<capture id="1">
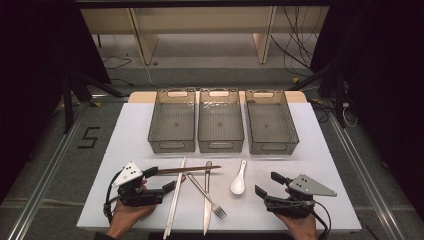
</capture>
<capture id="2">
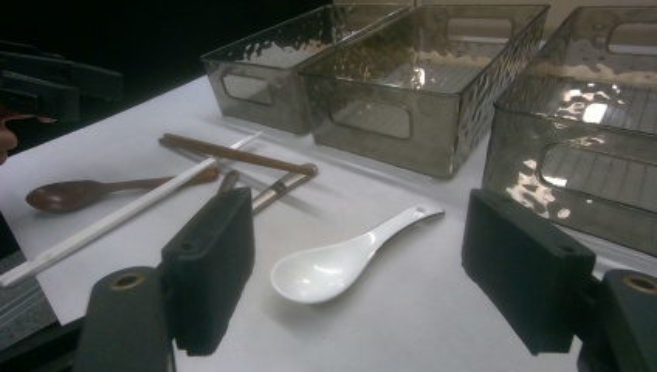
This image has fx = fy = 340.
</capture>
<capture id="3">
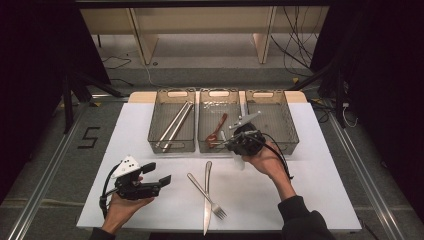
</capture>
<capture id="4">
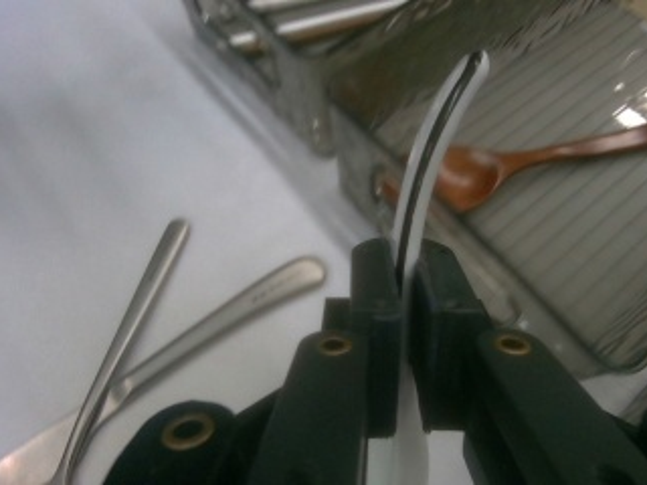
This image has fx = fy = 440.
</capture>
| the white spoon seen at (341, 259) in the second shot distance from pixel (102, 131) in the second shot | 42.0 centimeters. |
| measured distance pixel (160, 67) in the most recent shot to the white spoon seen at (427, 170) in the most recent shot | 26.6 centimeters. |
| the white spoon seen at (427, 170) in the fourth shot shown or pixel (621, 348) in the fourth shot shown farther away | Pixel (621, 348) in the fourth shot shown. |
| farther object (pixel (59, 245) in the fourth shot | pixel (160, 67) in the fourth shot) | Pixel (160, 67) in the fourth shot. |
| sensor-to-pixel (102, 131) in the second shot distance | 46.0 centimeters. |
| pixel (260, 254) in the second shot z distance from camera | 24.3 centimeters. |
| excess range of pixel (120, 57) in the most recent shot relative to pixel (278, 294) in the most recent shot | 8.4 centimeters. |
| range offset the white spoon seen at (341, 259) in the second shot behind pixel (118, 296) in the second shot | 15.4 centimeters. |
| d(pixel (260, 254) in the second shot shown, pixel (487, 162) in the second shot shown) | 17.2 centimeters. |
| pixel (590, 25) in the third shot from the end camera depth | 36.4 centimeters. |
